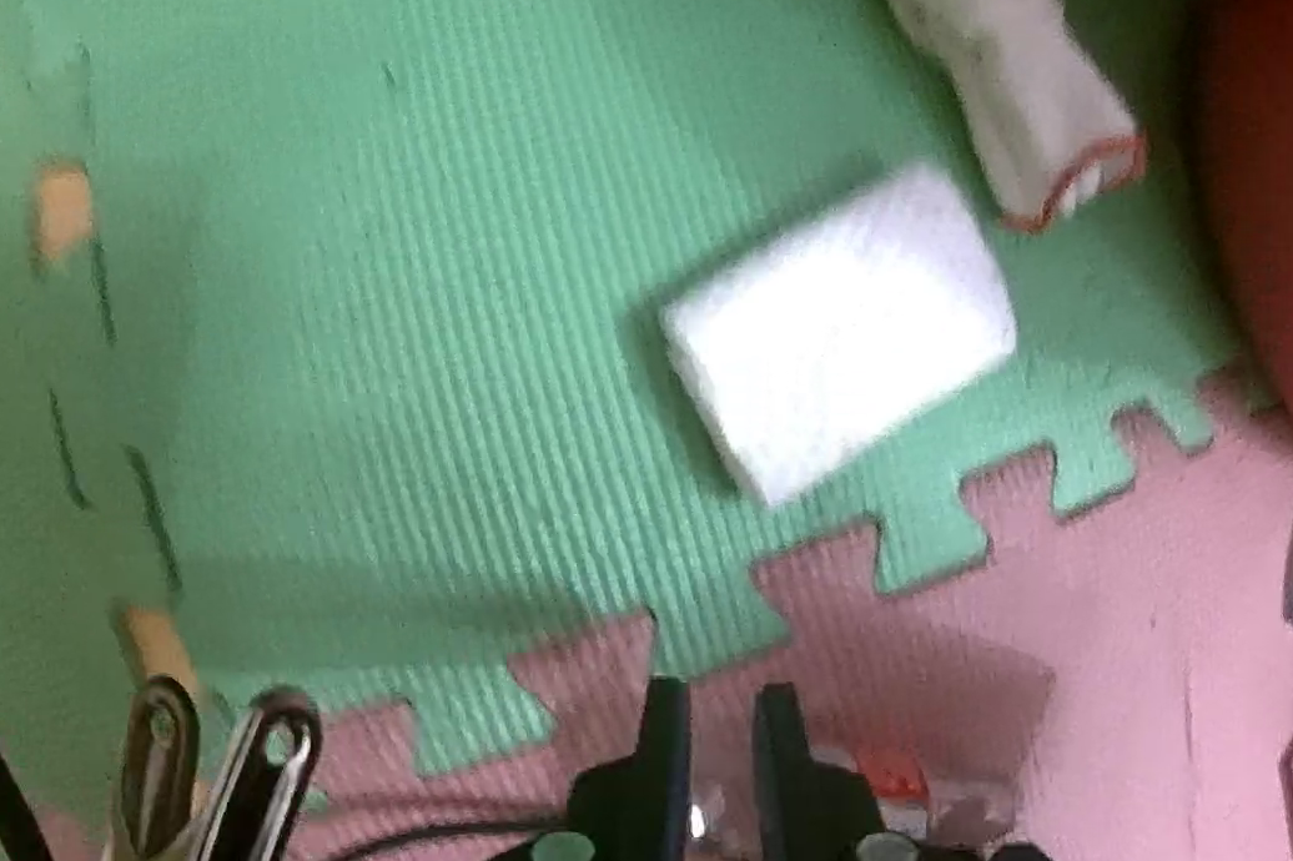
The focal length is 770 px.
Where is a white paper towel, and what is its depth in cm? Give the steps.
Location: (874, 310)
Edges: (785, 233), (902, 422)
Size in pixels = √((902 - 785)² + (422 - 233)²) = 222 px
Real size ≈ 4.9 cm
Distance from the camera = focal length × real size / size in pixels = 770 × 4.9 / 222 = 17.0 cm
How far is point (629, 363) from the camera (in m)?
0.166
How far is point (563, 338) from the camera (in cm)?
16.2
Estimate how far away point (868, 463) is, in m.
0.182
